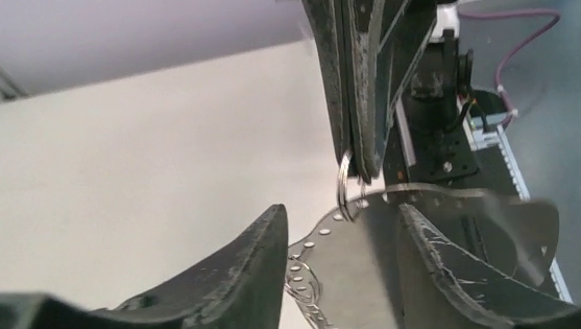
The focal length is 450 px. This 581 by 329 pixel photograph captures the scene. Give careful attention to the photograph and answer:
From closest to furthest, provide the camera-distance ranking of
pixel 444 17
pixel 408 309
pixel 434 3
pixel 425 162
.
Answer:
pixel 408 309, pixel 434 3, pixel 444 17, pixel 425 162

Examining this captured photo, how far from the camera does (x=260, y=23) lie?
32.95 inches

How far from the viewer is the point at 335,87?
134 mm

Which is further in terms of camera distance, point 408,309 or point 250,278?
point 408,309

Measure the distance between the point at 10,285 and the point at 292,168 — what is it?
0.398 meters

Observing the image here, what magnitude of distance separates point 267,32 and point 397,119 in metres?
0.365

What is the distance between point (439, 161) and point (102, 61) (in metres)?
0.680

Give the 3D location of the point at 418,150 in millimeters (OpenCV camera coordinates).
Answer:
(165, -17, 559)

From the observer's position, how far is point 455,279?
0.270ft

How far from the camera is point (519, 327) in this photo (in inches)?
1.64

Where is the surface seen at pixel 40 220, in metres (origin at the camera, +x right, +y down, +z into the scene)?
(-0.353, 0.080, 0.685)

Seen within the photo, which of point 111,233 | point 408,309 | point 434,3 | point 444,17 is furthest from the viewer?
point 111,233

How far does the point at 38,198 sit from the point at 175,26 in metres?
0.367

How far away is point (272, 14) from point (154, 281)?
50.2cm

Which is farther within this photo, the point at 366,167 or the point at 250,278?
the point at 366,167

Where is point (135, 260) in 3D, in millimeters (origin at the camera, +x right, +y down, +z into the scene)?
(-194, 121, 596)

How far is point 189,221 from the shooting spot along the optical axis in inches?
23.98

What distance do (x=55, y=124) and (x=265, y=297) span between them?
0.819 m

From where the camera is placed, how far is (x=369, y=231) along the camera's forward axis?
5.53 inches

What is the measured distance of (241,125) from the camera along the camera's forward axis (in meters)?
0.694

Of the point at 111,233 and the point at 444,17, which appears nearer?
the point at 444,17

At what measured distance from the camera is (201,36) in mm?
856

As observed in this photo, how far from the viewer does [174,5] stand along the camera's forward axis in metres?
0.810
